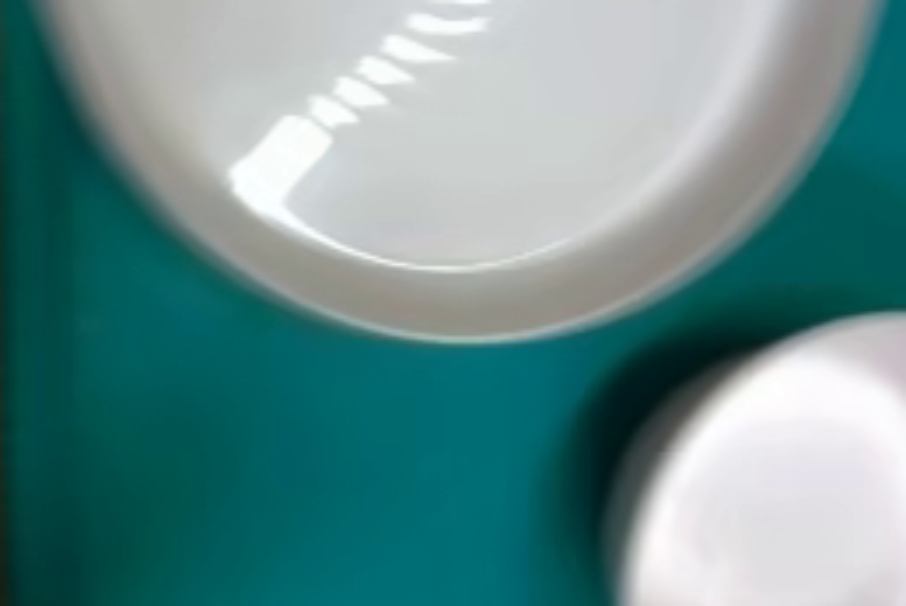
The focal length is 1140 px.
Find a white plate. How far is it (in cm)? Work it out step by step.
Pixel: (463, 12)
Endpoints: (64, 59), (858, 59)
Span in the image = 858 - 64 = 794 px
Physical span ≈ 17.8 cm
Distance from the camera = focal length · physical span / span in the image = 1140 · 17.8 / 794 = 25.6 cm
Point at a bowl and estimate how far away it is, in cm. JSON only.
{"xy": [876, 516], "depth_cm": 29.8}
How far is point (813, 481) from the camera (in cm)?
29.4
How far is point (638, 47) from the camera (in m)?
0.266
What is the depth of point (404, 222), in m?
0.263
